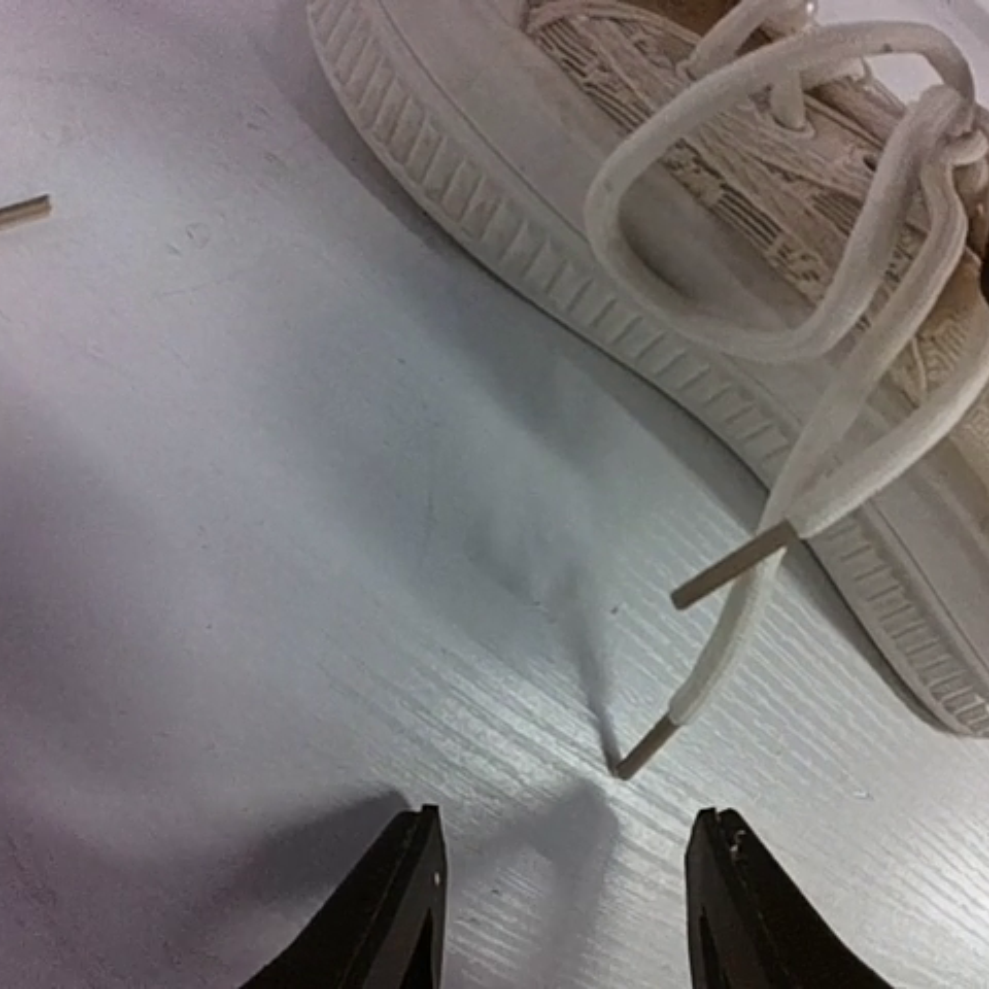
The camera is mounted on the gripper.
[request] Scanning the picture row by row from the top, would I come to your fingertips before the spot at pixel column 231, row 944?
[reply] yes
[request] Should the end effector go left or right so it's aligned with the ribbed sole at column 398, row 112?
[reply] left
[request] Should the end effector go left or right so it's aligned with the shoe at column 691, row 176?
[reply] right
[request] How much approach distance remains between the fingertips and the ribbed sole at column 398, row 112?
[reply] approx. 2.5 in
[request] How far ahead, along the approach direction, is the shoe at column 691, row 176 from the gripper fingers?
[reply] approx. 1.6 in
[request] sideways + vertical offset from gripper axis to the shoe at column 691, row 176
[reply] 0.6 in right, 3.4 in up
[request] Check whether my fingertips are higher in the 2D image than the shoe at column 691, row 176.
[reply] no
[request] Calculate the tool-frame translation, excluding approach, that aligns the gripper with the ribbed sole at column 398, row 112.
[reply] 1.3 in left, 3.9 in up
